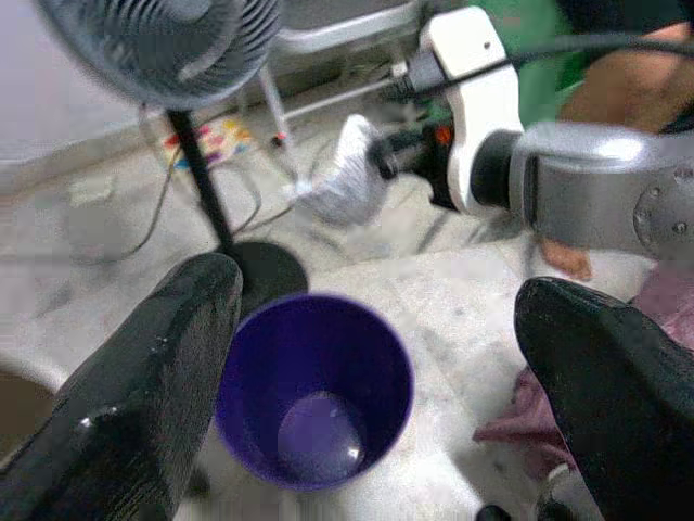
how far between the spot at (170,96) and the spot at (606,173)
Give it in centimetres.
45.5 cm
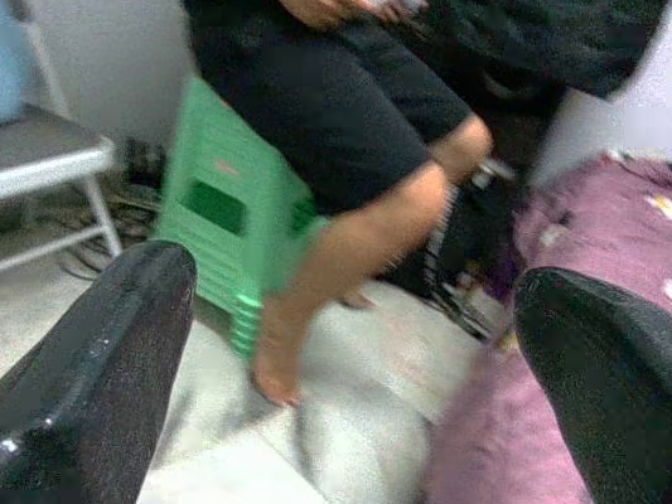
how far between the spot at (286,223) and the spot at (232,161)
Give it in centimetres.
15.5 cm
